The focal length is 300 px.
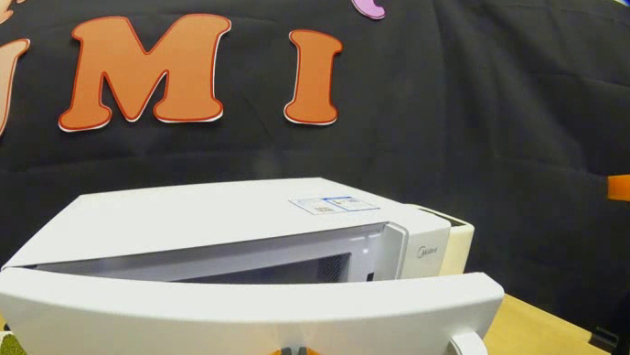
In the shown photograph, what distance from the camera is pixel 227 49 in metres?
0.621

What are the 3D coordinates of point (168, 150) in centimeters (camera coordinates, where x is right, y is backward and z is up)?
(-31.5, -58.4, 7.9)

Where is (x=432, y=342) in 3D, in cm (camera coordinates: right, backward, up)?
(6.7, -12.6, -9.7)

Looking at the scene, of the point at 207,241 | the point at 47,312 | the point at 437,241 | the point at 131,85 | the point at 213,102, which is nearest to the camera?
the point at 47,312

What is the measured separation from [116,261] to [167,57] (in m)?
0.576

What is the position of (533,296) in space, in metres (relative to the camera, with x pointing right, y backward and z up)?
(0.788, -0.735, -0.415)

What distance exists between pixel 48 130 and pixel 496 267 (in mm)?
1391

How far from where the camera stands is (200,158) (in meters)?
0.625

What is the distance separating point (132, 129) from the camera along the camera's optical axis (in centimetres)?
53.3

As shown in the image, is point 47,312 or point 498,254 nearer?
point 47,312

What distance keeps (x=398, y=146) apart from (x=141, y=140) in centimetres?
76.4

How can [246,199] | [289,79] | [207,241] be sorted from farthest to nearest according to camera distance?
1. [289,79]
2. [246,199]
3. [207,241]

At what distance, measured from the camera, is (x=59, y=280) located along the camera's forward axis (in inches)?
3.98

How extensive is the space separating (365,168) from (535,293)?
2.571ft

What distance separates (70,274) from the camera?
13.8 centimetres

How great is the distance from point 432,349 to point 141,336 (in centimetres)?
15.3

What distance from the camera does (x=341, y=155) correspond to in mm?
838

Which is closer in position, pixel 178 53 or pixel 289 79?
pixel 178 53

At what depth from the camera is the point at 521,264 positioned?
799 millimetres

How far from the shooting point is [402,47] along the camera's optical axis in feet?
3.066

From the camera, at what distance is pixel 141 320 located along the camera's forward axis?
0.316 feet

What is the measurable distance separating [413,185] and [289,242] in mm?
879

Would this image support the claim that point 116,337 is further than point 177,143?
No
